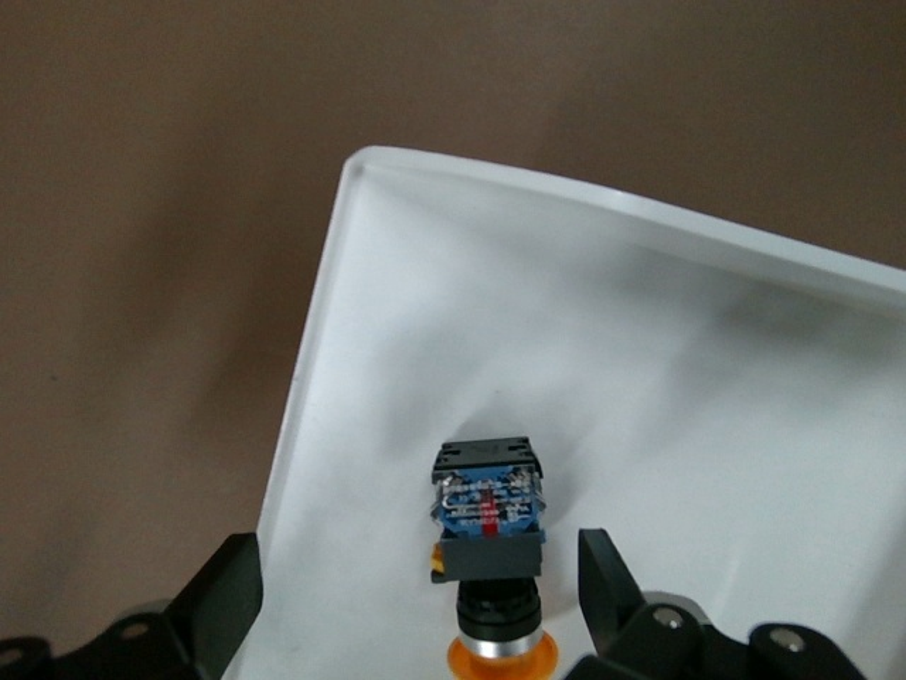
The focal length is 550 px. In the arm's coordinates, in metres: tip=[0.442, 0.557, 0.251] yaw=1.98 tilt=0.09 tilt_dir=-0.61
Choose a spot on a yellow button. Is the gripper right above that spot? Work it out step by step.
Yellow button: pixel (489, 544)
Going straight down, the gripper lands at: (436, 476)
Gap right in the picture: about 0.020 m
Gap up in the picture: about -0.020 m
Picture right, in the arm's axes = (cos(yaw), sin(yaw)) = (cos(1.98), sin(1.98)) = (-0.398, 0.917)
Picture up, in the arm's axes = (-sin(yaw), cos(yaw)) = (-0.917, -0.398)
Move = gap right * picture right + gap up * picture up = 0.020 * (-0.398, 0.917) + (-0.020) * (-0.917, -0.398) = (0.010, 0.026) m
Goal = tip + move = (0.442, 0.557) + (0.010, 0.026) = (0.452, 0.583) m
Length of the move = sqrt(0.010^2 + 0.026^2) = 0.028 m
Lined up (within 0.02 m)? 0.028 >= 0.02, so no
